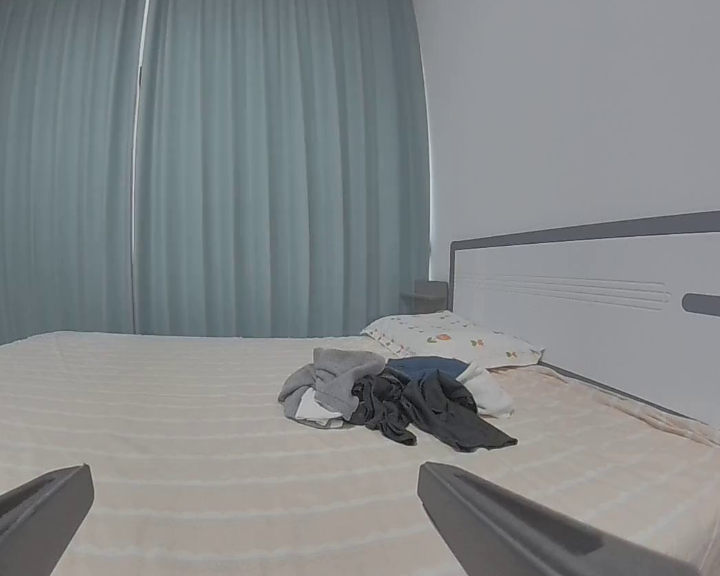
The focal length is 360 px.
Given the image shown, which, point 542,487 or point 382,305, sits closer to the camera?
point 542,487

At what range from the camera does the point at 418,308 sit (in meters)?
2.023

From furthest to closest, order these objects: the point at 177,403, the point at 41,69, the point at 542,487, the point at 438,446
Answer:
the point at 41,69 → the point at 177,403 → the point at 438,446 → the point at 542,487

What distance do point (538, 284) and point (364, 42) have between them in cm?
172.5

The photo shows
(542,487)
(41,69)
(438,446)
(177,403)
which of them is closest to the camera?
(542,487)

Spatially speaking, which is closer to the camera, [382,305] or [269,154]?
[269,154]

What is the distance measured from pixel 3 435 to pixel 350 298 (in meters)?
1.747

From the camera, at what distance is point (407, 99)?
205.8 centimetres

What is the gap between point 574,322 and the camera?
105.0cm

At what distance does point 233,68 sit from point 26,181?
144.7 centimetres

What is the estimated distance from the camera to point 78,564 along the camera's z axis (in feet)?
0.780

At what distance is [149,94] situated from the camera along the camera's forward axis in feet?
5.455

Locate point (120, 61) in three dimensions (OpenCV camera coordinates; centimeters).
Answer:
(-133.1, -140.4, 159.5)

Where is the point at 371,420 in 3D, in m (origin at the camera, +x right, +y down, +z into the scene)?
(0.030, 0.266, 0.716)

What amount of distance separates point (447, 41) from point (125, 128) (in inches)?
72.64

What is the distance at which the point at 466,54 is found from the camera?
159.2 cm

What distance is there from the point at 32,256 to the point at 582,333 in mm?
2623

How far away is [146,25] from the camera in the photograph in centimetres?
161.9

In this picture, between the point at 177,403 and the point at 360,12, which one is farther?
the point at 360,12

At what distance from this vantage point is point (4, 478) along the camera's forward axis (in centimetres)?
30.8

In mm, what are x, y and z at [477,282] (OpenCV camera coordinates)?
(513, -23, 1593)

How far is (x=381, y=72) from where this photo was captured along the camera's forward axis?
2.008 metres

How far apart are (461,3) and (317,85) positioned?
0.887 m
